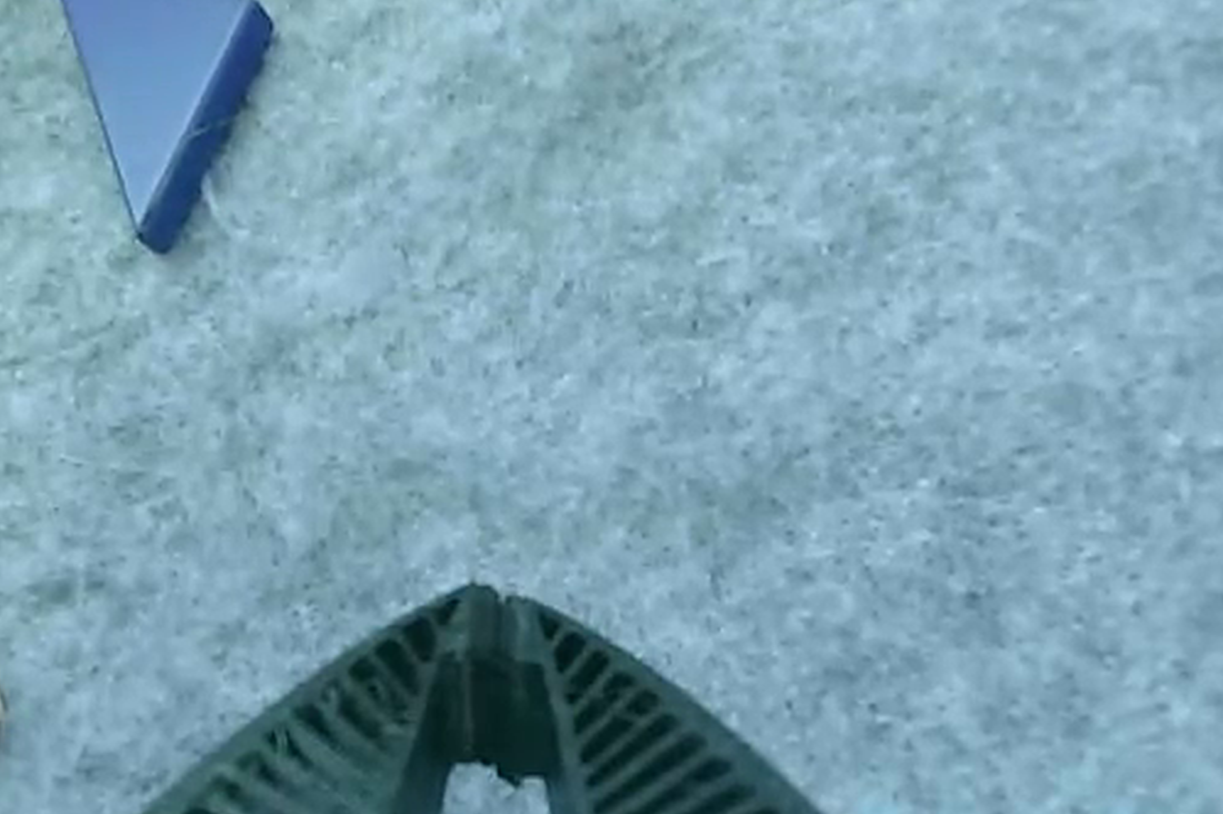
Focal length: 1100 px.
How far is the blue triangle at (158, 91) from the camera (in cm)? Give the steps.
Real size ≈ 3.0 cm
Opposite edges: (97, 111), (263, 57)
Size in pixels = √((263 - 97)² + (111 - 57)²) = 175 px
Distance = focal length × real size / size in pixels = 1100 × 3.0 / 175 = 18.9 cm
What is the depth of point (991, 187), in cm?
16.0
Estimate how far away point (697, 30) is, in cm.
18.0
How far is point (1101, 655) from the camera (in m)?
0.138
